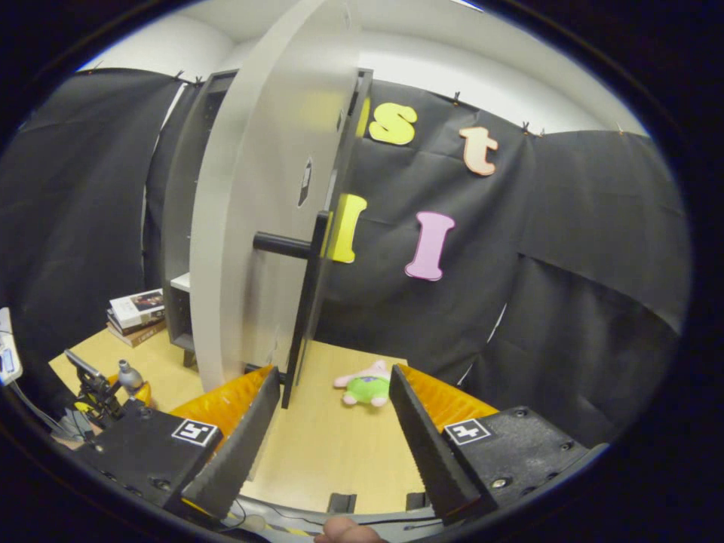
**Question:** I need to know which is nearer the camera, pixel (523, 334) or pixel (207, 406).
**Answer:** pixel (207, 406)

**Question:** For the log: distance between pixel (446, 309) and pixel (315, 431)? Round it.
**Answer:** 0.71 m

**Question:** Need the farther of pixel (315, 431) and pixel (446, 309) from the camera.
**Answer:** pixel (446, 309)

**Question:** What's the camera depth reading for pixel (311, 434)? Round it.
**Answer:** 0.44 m

